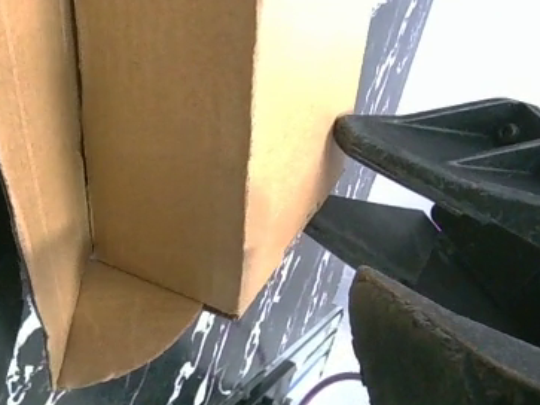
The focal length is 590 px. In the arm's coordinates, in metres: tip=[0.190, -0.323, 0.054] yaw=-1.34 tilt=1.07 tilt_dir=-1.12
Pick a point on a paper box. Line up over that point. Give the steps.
Paper box: at (165, 158)
Going straight down, the gripper lands at: (85, 234)
Offset right in the image: about 0.007 m
Offset up in the image: about 0.029 m
Image right, in the arm's axes = (cos(yaw), sin(yaw)) = (cos(-1.34), sin(-1.34)) = (0.229, -0.973)
Image up, in the arm's axes = (-sin(yaw), cos(yaw)) = (0.973, 0.229)
Move = offset right * image right + offset up * image up = 0.007 * (0.229, -0.973) + 0.029 * (0.973, 0.229) = (0.030, 0.000) m
Target = tip + move = (0.190, -0.323) + (0.030, 0.000) = (0.220, -0.323) m
Distance to move = sqrt(0.030^2 + 0.000^2) = 0.030 m
Lined up already (within 0.02 m)? 0.030 >= 0.02, so no
